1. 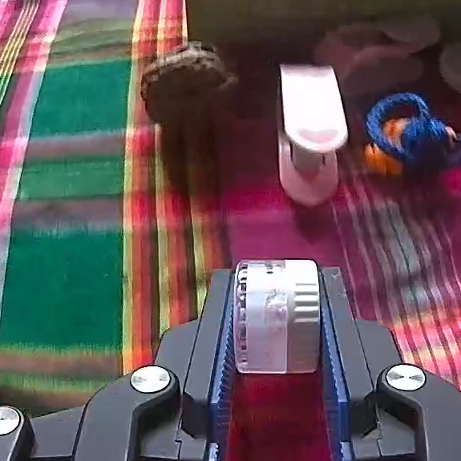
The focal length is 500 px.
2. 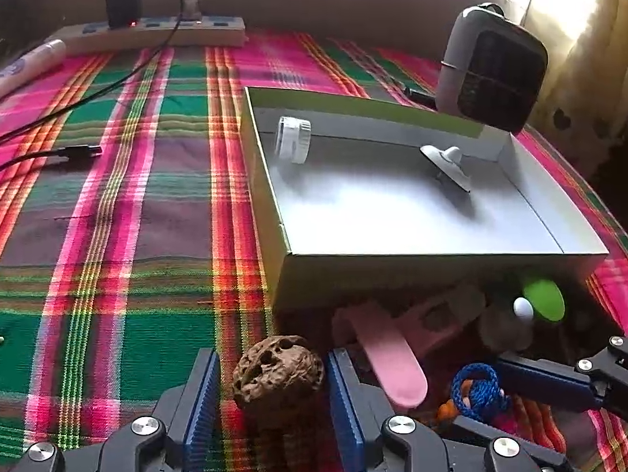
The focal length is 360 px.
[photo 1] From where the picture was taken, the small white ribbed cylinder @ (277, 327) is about 0.103 m away.
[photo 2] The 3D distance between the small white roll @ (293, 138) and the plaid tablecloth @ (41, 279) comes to 0.152 m.
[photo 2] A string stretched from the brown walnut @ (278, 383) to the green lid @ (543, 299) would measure 0.135 m.
